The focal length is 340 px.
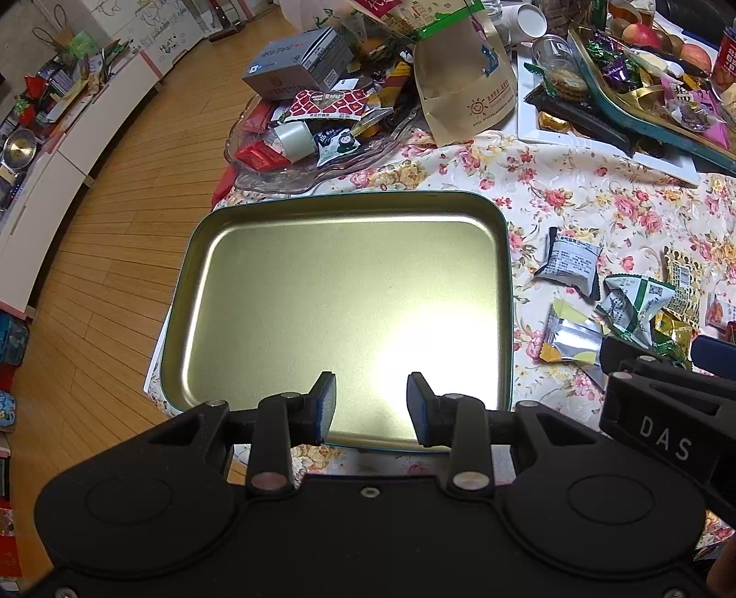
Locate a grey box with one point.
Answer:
[299,60]

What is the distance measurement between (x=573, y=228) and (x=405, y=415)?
21.1 cm

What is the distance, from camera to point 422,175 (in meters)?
0.301

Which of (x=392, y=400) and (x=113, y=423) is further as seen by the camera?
(x=113, y=423)

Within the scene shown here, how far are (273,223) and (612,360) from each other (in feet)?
1.003

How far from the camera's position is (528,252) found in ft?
0.859

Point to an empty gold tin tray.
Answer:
(276, 276)

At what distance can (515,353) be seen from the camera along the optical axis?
0.236 metres

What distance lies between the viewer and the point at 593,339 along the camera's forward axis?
0.684 ft

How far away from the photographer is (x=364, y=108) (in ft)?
1.034

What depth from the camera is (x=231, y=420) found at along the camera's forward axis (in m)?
0.088

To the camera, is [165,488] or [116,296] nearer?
[165,488]

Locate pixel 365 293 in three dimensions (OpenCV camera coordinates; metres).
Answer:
(-0.005, -0.006, 0.278)

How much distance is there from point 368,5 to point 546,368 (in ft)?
1.089

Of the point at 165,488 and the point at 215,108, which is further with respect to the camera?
the point at 215,108

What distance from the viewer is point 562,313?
0.740 feet

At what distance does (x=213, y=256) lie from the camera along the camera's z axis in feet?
1.085

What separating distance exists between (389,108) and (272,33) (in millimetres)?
1556

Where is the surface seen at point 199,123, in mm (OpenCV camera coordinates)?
(-629, -649, 1024)
